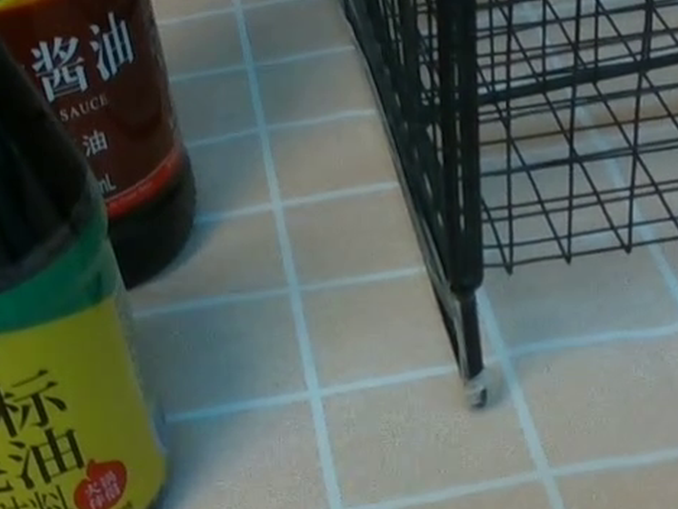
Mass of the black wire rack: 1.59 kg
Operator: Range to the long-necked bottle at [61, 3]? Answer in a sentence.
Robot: Measured from the camera, the long-necked bottle at [61, 3] is 30.2 cm away.
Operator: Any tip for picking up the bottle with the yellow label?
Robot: Grip it firmly around the body and keep it upright so it doesn't tip or spill.
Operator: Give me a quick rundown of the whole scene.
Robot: Two labelled bottles with Chinese text stand at the left, one with a yellow label and one with a dark red label. A black wire rack or basket is on the right. Everything sits on a beige tiled surface with pale blue grout lines.
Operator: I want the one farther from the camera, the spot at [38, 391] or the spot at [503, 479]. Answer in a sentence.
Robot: Between the spot at [38, 391] and the spot at [503, 479], the one lying at greater depth is the spot at [503, 479].
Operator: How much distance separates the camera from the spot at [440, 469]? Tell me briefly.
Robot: The spot at [440, 469] sits 30.6 cm from the camera.
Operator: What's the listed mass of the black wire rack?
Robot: 1.59 kg
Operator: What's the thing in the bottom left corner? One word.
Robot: Bottle
